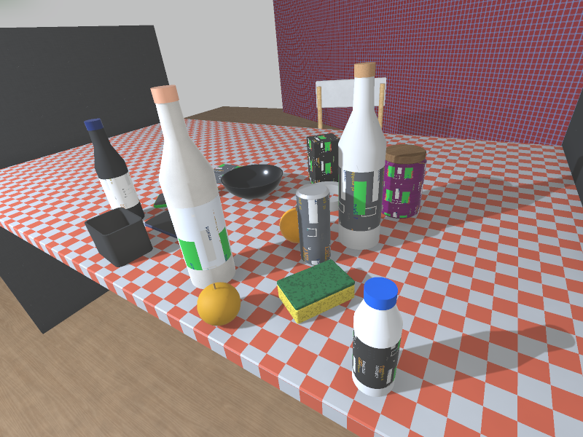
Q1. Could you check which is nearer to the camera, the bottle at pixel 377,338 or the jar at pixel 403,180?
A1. the bottle

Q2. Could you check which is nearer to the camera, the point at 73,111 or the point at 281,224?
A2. the point at 281,224

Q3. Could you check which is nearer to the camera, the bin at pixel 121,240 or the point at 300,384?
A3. the point at 300,384

